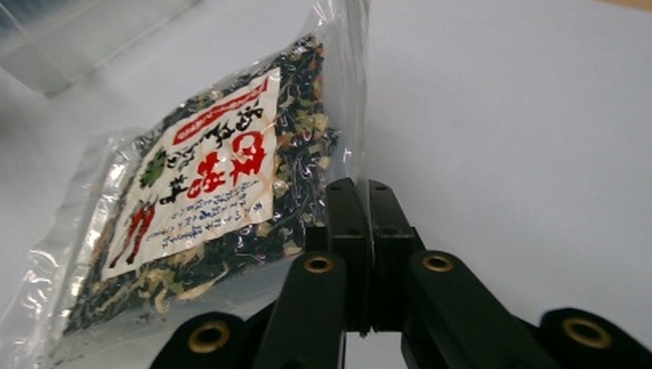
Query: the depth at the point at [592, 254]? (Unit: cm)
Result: Roughly 16.9 cm
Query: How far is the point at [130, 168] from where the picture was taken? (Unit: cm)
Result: Roughly 25.3 cm
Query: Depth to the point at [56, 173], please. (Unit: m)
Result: Roughly 0.278 m
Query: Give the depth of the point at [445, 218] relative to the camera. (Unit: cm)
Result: Roughly 19.5 cm
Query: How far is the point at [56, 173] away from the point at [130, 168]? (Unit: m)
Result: Roughly 0.078 m
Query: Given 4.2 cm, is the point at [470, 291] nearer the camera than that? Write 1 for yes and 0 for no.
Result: 0
